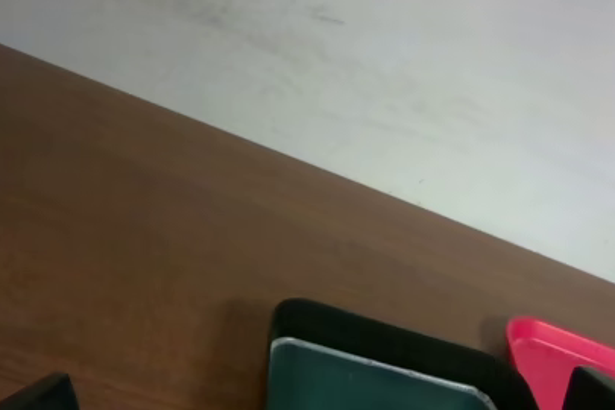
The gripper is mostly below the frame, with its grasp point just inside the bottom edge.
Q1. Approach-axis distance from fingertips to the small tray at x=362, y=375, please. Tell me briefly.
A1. 0.190 metres along the approach axis.

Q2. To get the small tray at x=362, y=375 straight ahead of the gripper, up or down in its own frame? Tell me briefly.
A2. Go down.

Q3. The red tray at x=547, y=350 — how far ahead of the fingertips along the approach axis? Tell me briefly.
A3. The red tray at x=547, y=350: 0.297 metres.

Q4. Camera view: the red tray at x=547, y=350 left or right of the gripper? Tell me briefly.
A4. I'm going with right.

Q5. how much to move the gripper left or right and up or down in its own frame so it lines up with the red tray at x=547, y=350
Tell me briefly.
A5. Move 0.213 metres to the right and 0.244 metres down.

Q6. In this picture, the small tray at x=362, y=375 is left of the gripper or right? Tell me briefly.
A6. Should be right.

